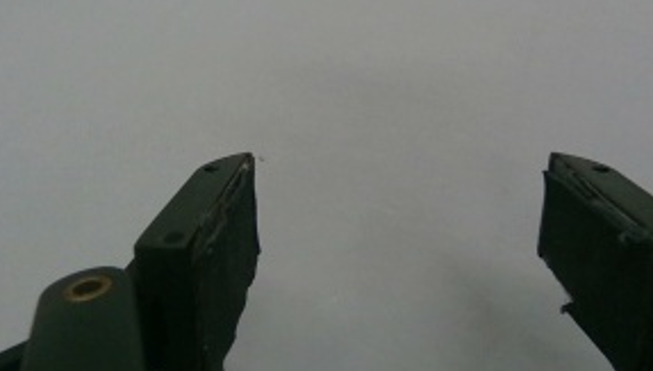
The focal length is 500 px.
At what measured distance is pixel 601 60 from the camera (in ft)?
0.520

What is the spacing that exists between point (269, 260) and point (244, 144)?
0.040 meters

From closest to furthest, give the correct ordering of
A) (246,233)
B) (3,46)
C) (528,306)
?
(246,233) → (528,306) → (3,46)

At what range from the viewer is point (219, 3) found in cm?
18.9

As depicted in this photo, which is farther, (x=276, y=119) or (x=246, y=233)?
(x=276, y=119)

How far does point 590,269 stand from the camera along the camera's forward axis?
7.9 centimetres

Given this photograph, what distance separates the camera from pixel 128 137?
0.161m

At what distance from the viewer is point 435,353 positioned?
4.70 inches

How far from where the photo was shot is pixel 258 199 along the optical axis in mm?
145

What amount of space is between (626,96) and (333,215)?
0.101 metres

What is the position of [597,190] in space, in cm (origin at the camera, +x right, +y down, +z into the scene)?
(4.5, 0.1, 7.9)

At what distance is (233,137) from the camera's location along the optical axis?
0.516 feet

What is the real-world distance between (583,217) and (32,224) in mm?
145

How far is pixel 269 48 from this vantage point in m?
0.175

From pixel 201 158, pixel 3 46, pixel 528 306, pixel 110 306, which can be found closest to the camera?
pixel 110 306

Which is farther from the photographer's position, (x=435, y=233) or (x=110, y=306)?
(x=435, y=233)

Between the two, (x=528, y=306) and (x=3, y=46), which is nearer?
(x=528, y=306)

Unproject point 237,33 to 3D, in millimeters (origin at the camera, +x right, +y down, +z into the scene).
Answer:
(-32, -56, 180)

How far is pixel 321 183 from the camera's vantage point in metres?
0.146

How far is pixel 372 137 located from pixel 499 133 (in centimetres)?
3.9

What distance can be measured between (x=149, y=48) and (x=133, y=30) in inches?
0.51

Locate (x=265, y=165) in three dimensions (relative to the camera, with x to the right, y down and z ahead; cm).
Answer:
(-1.8, -0.6, 15.1)

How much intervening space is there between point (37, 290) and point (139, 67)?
8.0cm
